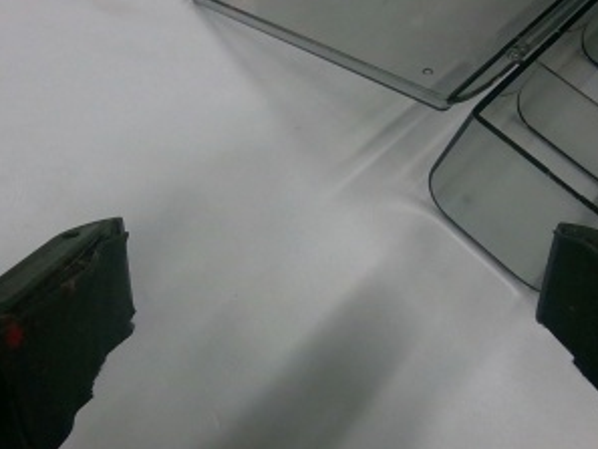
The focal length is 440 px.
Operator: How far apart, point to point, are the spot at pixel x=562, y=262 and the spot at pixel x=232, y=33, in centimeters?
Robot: 15.0cm
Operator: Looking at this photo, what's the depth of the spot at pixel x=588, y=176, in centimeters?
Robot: 17.1cm
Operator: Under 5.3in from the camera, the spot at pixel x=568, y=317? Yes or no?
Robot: yes
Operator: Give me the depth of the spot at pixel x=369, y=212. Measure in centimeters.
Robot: 15.2cm
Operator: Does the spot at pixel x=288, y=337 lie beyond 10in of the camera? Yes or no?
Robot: no
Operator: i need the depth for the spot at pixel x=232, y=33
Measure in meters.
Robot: 0.179m
